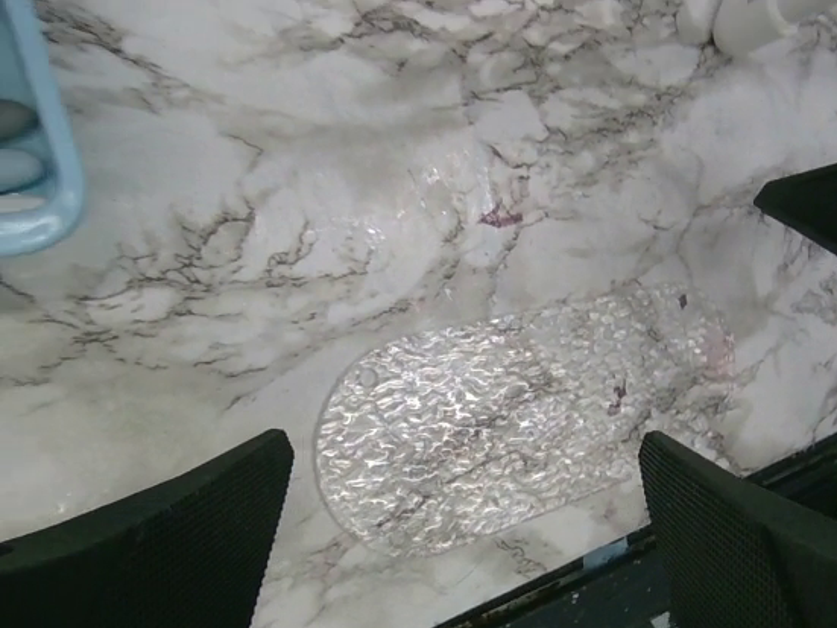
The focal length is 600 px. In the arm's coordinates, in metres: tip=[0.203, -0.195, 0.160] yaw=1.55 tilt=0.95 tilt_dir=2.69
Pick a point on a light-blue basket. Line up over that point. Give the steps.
Light-blue basket: at (28, 231)
Where the gripper would land: (313, 397)
Gap right in the picture ≈ -0.095 m
Gap up in the picture ≈ 0.055 m
Picture right, in the arm's axes = (cos(yaw), sin(yaw)) = (cos(1.55), sin(1.55)) = (0.021, 1.000)
Picture up, in the arm's axes = (-sin(yaw), cos(yaw)) = (-1.000, 0.021)
Move = gap right × picture right + gap up × picture up = -0.095 × (0.021, 1.000) + 0.055 × (-1.000, 0.021) = (-0.057, -0.094) m
New position = tip + move = (0.203, -0.195) + (-0.057, -0.094) = (0.146, -0.289) m
Length of the move = √((-0.057)² + (-0.094)²) = 0.110 m
Lined up before the move (within 0.02 m)? 0.110 ≥ 0.02, so no
